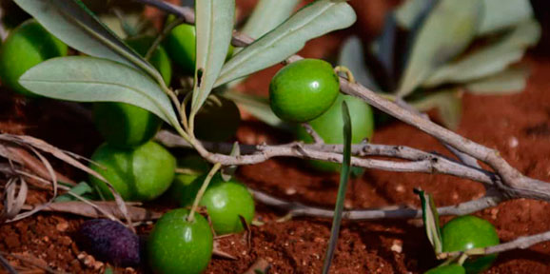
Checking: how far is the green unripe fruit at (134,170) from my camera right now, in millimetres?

299 millimetres

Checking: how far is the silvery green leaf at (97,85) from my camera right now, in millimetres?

264 millimetres

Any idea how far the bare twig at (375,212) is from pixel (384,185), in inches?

1.8 inches

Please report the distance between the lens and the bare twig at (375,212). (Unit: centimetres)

30.0 centimetres

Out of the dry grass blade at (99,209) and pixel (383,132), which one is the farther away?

pixel (383,132)

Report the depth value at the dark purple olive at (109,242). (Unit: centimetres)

27.5 centimetres

